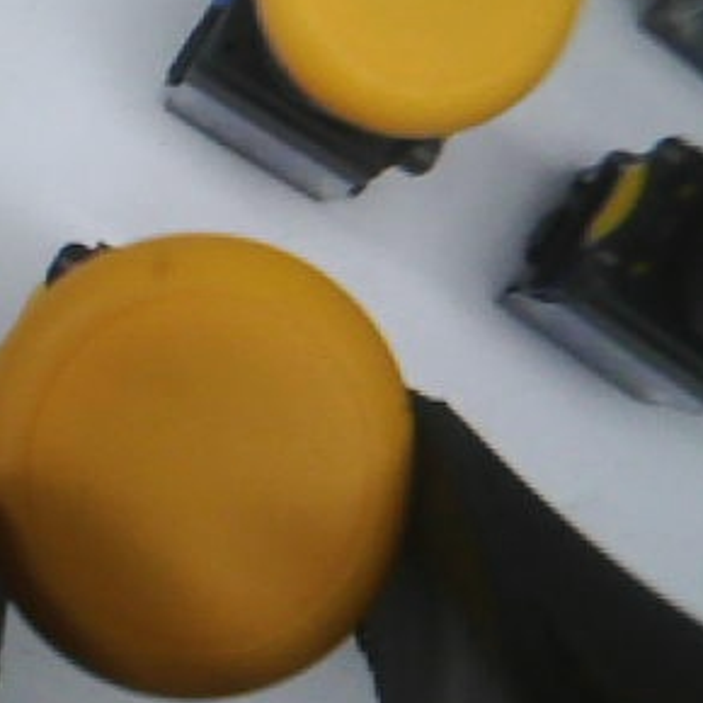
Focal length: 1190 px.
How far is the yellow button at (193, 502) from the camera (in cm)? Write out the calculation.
Actual span ≈ 4.2 cm
Edges: (193, 236), (193, 696)
Apparent span = 696 - 236 = 460 px
Distance from the camera = focal length * actual span / apparent span = 1190 * 4.2 / 460 = 10.9 cm
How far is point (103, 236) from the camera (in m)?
0.20
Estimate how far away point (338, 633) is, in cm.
10.9
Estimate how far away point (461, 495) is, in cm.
10.2
